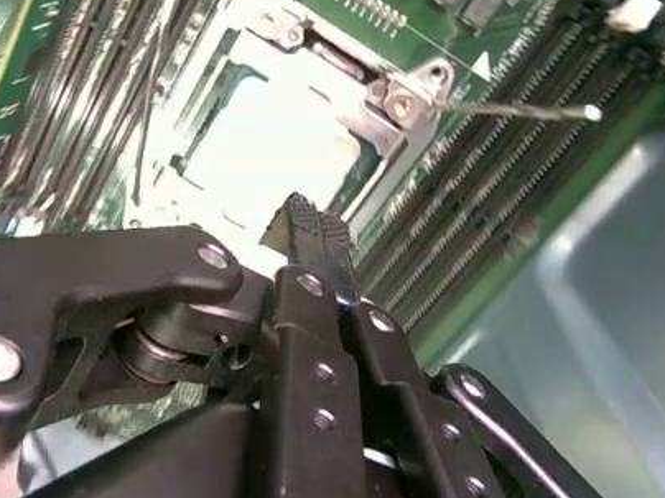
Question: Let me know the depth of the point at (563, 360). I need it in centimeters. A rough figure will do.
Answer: 19 cm

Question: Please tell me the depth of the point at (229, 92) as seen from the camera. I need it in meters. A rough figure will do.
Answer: 0.20 m

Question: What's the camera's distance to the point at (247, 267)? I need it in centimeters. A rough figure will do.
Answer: 13 cm

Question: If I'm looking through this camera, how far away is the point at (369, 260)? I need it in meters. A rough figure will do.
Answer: 0.23 m

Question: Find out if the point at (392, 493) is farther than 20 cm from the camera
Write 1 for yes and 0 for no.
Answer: 0

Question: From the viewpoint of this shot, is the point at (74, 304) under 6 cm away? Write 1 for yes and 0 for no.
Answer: 0

